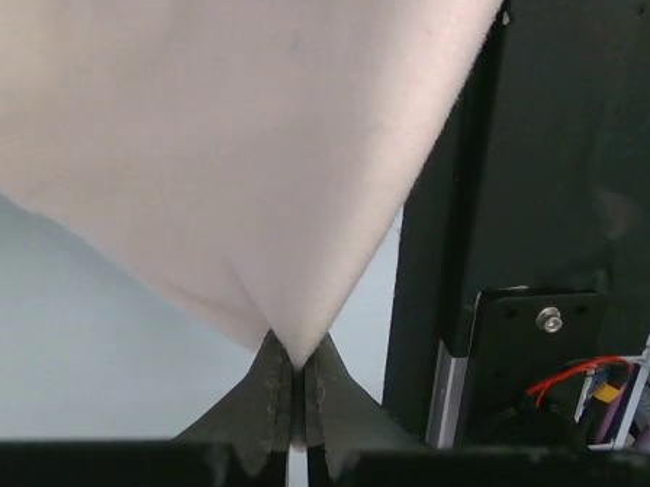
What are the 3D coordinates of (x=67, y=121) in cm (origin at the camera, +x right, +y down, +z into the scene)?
(-10.3, -4.9, 22.5)

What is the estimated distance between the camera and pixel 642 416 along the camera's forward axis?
36.2 cm

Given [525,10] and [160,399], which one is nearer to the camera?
[525,10]

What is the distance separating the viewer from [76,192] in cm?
23.4

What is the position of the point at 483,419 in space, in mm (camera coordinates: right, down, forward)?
(92, 103, 327)

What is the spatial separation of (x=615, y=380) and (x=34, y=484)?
14.62 inches

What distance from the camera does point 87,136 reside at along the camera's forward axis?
22.6cm

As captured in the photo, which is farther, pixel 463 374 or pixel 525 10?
pixel 463 374

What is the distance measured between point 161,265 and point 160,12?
0.096 meters

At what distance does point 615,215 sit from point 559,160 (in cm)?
4.6

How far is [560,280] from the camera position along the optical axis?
306 millimetres

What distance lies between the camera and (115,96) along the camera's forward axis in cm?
22.0

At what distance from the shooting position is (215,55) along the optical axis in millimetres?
203

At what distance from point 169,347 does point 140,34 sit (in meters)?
0.153

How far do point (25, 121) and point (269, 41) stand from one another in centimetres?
11.0

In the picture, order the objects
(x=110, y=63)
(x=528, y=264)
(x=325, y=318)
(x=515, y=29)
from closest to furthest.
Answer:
(x=325, y=318) → (x=110, y=63) → (x=515, y=29) → (x=528, y=264)

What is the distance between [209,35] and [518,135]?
15.1 centimetres

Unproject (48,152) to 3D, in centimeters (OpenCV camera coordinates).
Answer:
(-11.3, -3.7, 23.0)

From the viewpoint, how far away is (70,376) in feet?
0.938

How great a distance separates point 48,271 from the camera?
263 mm

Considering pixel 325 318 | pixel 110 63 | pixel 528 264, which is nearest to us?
pixel 325 318

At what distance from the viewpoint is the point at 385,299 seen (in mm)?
300

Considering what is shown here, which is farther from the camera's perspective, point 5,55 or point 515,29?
point 515,29
